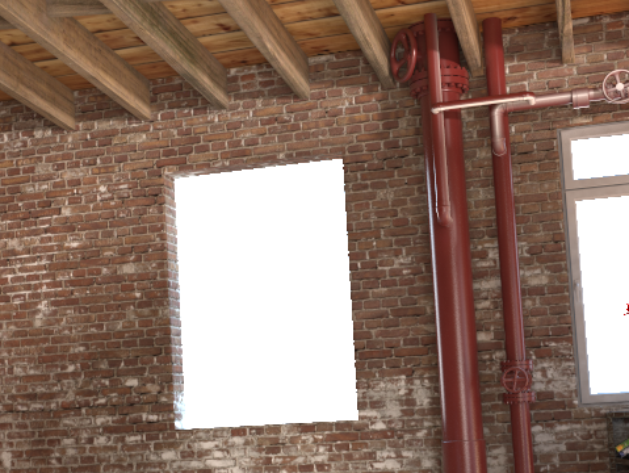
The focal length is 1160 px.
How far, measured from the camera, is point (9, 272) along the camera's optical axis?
8385 millimetres

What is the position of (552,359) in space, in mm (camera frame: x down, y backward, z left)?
(784, -7397, -1511)

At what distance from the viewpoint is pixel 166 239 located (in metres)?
8.13

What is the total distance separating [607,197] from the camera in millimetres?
7544

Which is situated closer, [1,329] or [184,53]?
[184,53]

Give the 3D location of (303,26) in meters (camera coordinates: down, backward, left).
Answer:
(-1.33, -7.51, 0.08)

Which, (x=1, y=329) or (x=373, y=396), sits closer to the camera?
(x=373, y=396)

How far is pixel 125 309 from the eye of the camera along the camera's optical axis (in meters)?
8.13

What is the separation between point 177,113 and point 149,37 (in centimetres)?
147

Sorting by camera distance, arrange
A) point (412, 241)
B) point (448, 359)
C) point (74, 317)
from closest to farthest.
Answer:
1. point (448, 359)
2. point (412, 241)
3. point (74, 317)

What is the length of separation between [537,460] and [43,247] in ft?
12.4

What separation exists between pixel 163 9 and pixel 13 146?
82.9 inches

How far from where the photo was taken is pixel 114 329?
8133mm

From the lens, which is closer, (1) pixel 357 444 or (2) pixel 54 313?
(1) pixel 357 444

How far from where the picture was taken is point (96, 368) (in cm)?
813

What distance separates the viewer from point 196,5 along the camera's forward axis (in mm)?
7079

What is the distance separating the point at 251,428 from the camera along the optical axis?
7.80m

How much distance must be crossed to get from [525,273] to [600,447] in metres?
1.19

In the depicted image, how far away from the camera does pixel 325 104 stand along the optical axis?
7989 millimetres

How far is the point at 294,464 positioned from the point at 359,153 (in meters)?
2.14

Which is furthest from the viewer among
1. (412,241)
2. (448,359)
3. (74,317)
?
(74,317)

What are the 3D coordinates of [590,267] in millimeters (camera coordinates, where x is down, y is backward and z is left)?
(203, -7512, -1765)

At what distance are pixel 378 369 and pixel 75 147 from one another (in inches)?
108
